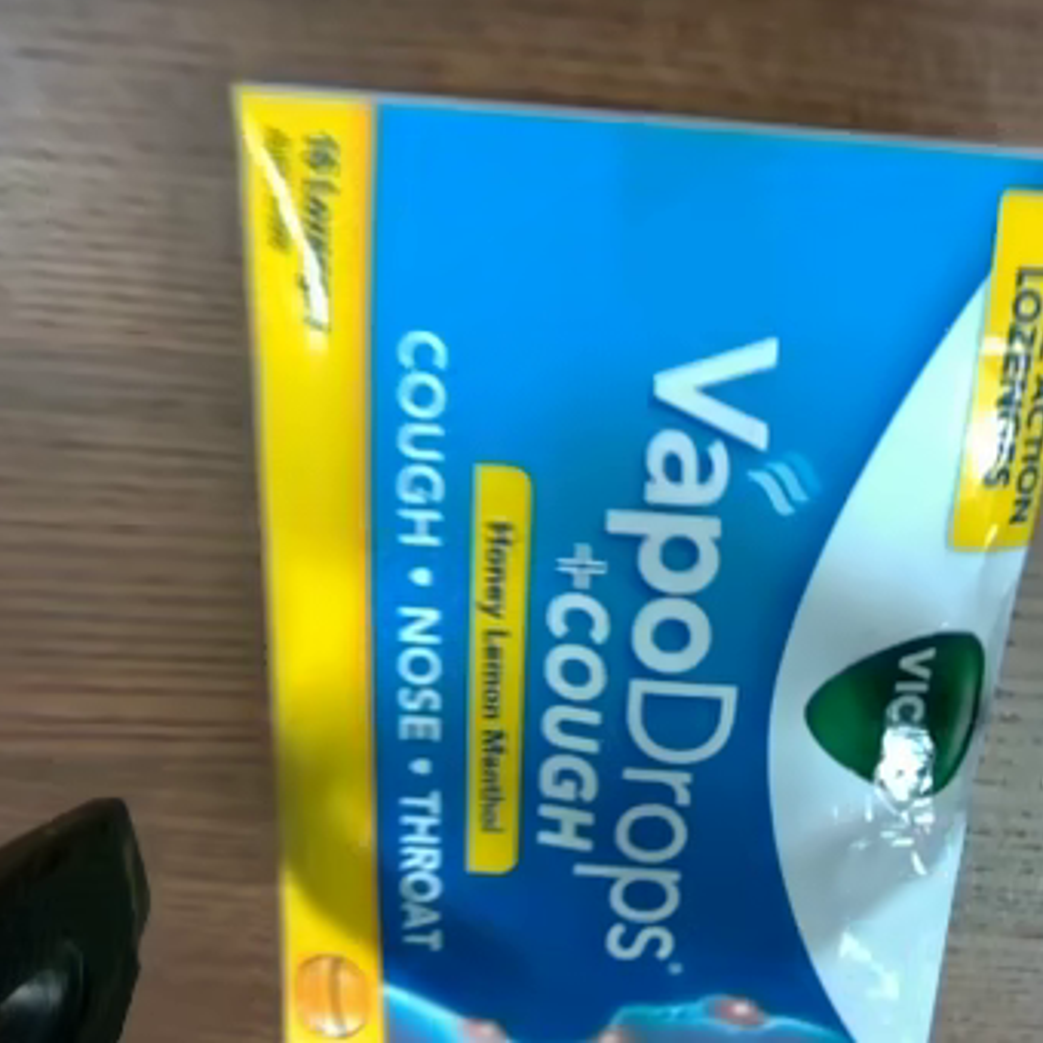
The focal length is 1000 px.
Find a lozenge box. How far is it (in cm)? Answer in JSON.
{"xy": [654, 553], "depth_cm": 9.8}
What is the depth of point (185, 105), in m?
0.114
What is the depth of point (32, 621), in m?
0.134
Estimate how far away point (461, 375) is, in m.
0.093
